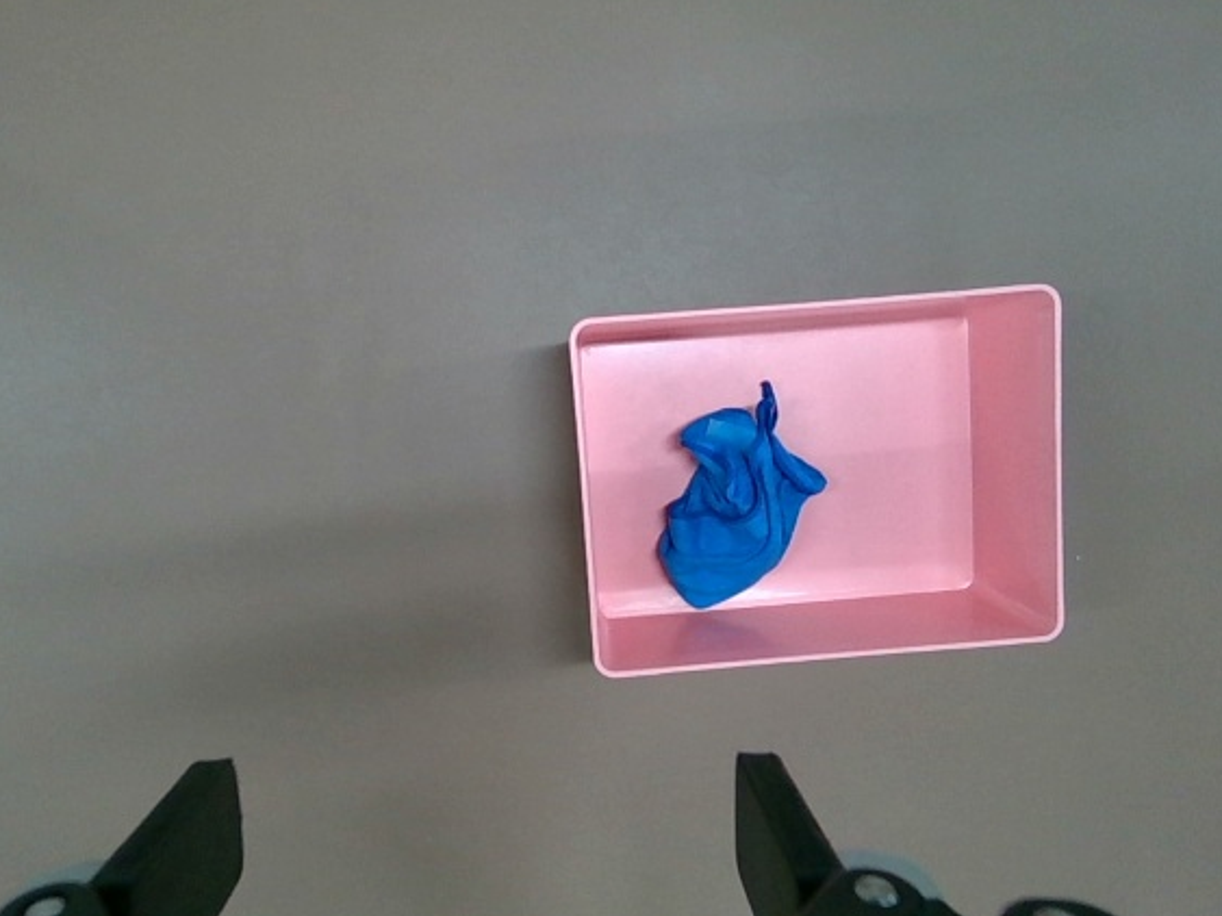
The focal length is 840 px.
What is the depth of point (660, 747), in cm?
67.7
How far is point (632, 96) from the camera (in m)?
0.613
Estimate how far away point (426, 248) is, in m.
0.626
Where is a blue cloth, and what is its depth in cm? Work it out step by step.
Location: (728, 528)
Edge pixels: (688, 427), (770, 568)
Apparent span = sqrt((770 - 688)^2 + (568 - 427)^2) = 163 px
Real span ≈ 12.4 cm
Distance = focal length * real span / apparent span = 840 * 12.4 / 163 = 63.9 cm
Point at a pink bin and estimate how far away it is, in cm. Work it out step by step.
Location: (921, 398)
Edge pixels: (584, 499), (1060, 463)
Apparent span = sqrt((1060 - 584)^2 + (499 - 463)^2) = 477 px
Real span ≈ 33.0 cm
Distance = focal length * real span / apparent span = 840 * 33.0 / 477 = 58.1 cm
